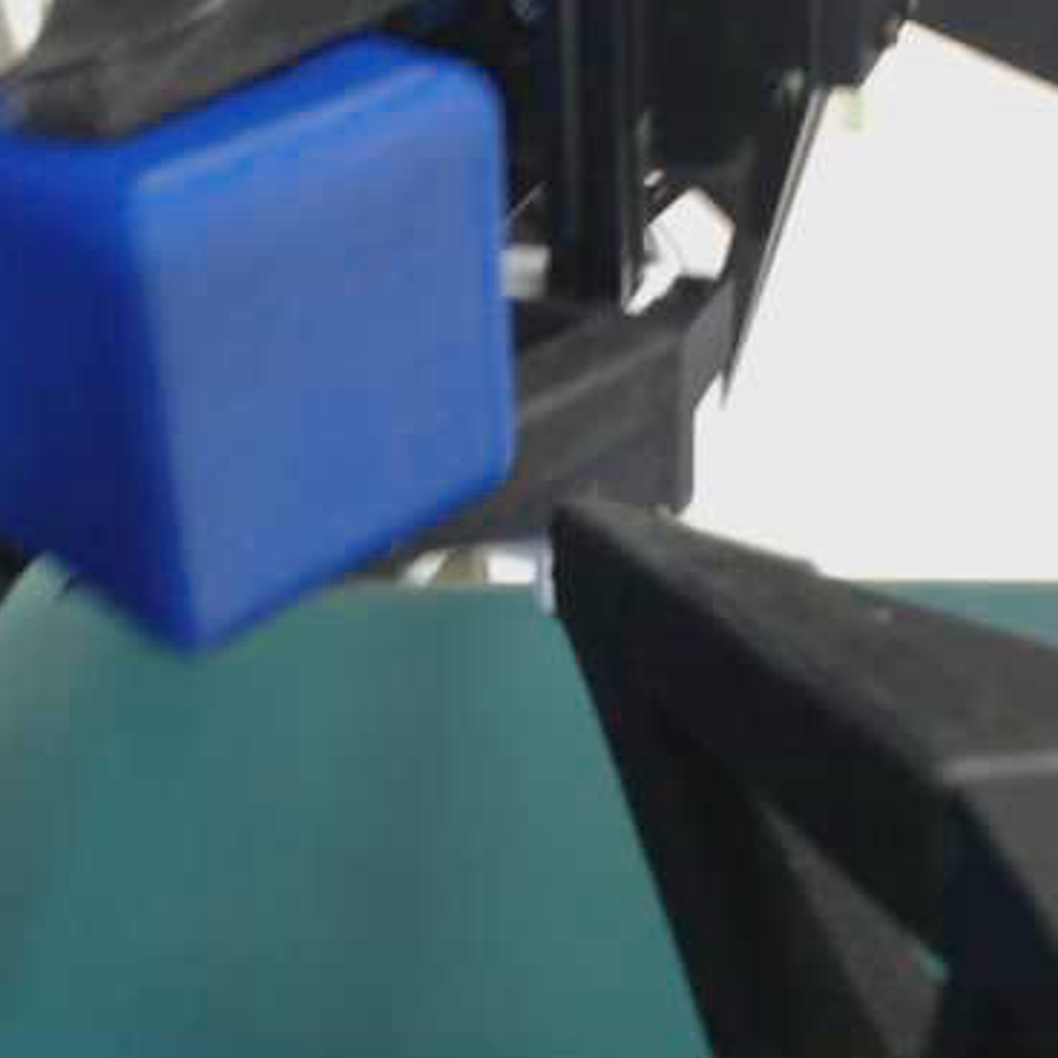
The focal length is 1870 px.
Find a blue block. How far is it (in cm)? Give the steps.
Pixel: (219, 332)
Opposite edges: (191, 117), (261, 613)
Apparent span = √((261 − 191)² + (613 − 117)²) = 501 px
Actual span ≈ 3.5 cm
Distance from the camera = focal length × actual span / apparent span = 1870 × 3.5 / 501 = 13.1 cm
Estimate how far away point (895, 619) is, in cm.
11.5
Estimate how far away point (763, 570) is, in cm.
12.7
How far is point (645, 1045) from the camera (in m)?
0.58
